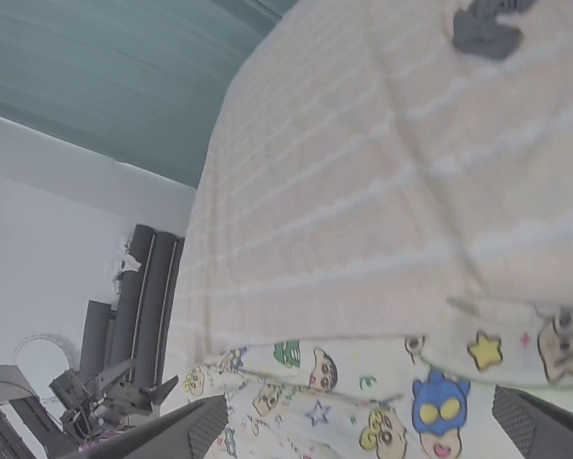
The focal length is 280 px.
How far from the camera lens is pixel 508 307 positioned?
5.41 inches

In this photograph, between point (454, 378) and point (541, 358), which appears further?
point (454, 378)

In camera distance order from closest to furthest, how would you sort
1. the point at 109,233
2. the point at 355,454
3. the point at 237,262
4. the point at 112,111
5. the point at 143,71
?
the point at 355,454, the point at 237,262, the point at 143,71, the point at 112,111, the point at 109,233

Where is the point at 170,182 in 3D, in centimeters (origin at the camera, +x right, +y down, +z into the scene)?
(-101.8, -41.6, 247.2)

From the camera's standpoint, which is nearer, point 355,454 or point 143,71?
point 355,454

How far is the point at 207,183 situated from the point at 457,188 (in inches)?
33.06

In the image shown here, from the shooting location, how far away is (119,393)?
16.77 inches

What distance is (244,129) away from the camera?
0.787m

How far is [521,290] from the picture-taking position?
5.28 inches

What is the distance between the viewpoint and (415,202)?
0.748ft

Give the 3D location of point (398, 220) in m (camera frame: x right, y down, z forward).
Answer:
(0.098, -0.009, 0.238)

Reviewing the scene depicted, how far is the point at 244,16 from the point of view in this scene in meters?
1.254

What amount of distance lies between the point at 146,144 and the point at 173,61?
0.776 m

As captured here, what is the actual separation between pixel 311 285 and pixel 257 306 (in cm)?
12.5

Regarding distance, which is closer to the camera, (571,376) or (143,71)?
(571,376)

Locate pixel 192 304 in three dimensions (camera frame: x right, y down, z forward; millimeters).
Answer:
(-235, 178, 687)

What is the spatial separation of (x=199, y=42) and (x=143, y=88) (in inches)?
19.78

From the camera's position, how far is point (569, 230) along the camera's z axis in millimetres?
118

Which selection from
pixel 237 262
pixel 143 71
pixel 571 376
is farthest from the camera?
pixel 143 71

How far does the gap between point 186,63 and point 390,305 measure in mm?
1774

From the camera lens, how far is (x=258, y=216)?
500mm

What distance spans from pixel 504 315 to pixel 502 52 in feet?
0.742

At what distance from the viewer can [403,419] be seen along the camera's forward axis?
5.56 inches
